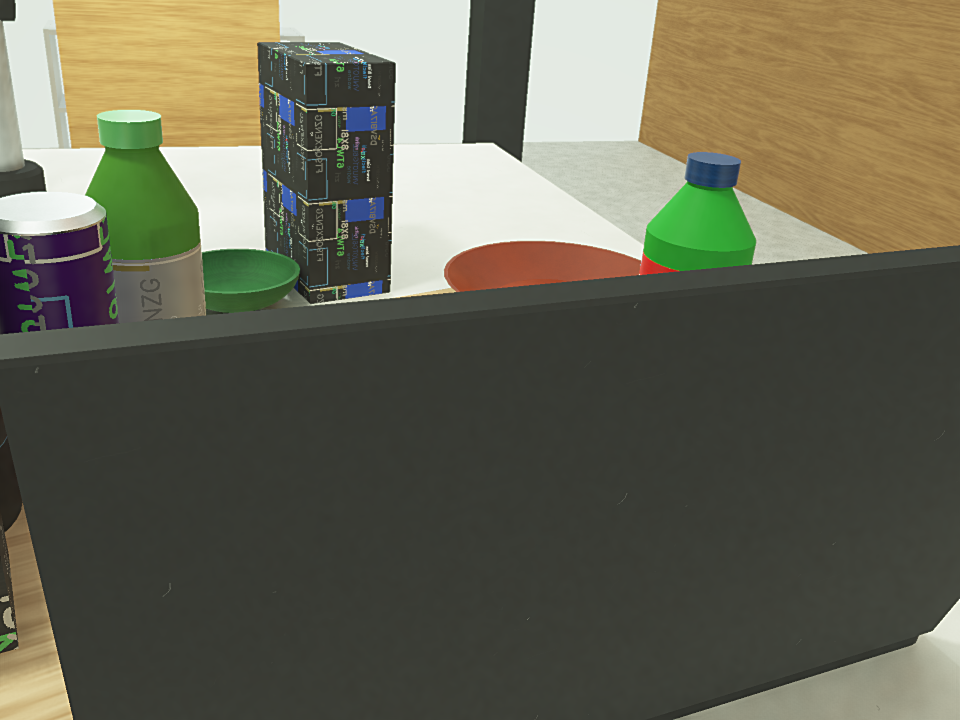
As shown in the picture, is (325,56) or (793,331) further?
(325,56)

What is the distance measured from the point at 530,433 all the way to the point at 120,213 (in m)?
0.330

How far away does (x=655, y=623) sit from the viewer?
277 millimetres

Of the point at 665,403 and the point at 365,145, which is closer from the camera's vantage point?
the point at 665,403

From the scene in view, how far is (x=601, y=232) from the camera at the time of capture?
2.854ft

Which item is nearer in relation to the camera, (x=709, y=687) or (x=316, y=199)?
(x=709, y=687)

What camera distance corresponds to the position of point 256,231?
806mm

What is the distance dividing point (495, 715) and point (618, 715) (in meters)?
0.058

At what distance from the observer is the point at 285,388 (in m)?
0.160

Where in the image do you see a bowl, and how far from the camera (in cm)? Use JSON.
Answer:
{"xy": [246, 277], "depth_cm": 68.7}

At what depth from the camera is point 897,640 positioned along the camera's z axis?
0.370 metres

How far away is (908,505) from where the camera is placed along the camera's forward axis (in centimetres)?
28.7

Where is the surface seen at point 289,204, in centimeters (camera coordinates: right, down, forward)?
(-13.9, -11.4, 66.7)

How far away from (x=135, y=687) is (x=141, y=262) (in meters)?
0.299

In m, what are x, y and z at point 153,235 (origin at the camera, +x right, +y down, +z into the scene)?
(-0.163, -0.062, 0.456)

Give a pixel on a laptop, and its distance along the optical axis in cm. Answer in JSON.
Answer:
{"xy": [497, 494], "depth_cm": 20.3}

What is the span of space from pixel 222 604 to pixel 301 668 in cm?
3.8

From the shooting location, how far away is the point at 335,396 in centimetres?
16.5

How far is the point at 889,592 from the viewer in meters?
0.332
